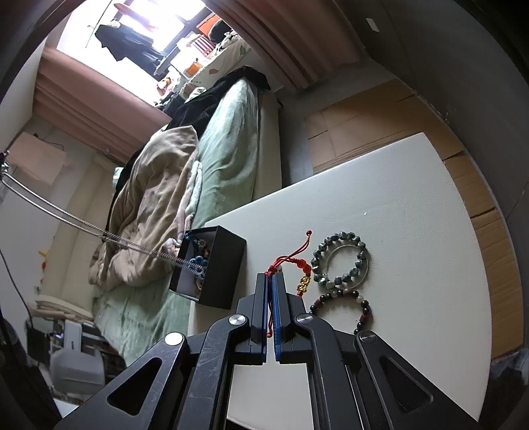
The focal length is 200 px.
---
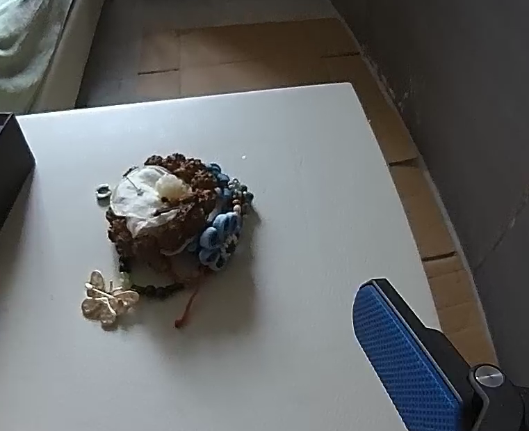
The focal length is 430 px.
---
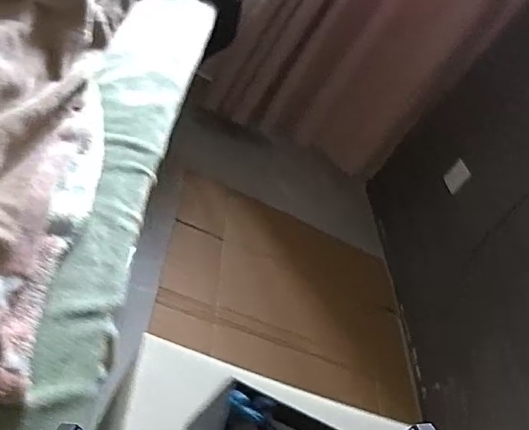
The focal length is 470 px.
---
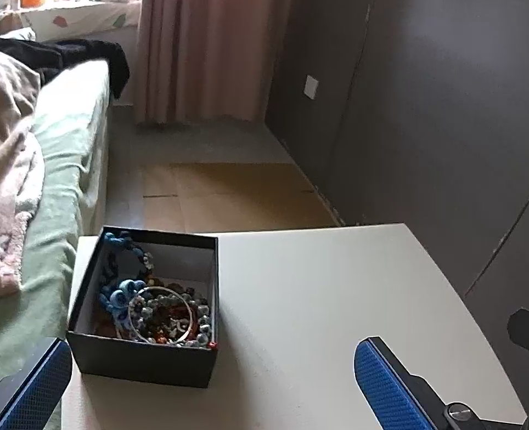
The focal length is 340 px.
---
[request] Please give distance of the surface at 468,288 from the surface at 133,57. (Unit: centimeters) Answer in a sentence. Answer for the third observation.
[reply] That's roughly 92.7 centimeters.
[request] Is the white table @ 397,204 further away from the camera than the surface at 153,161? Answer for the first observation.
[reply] Nope
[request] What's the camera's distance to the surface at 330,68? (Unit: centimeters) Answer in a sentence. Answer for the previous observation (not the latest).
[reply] It's about 147.8 centimeters away.
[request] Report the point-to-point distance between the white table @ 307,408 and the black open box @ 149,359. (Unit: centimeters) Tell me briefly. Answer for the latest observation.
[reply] Around 13.2 centimeters, point to point.
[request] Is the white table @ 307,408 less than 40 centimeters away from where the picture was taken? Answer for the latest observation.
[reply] Yep
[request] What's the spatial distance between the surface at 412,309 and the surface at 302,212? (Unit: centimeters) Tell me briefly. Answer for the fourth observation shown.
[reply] Close to 89.3 centimeters.
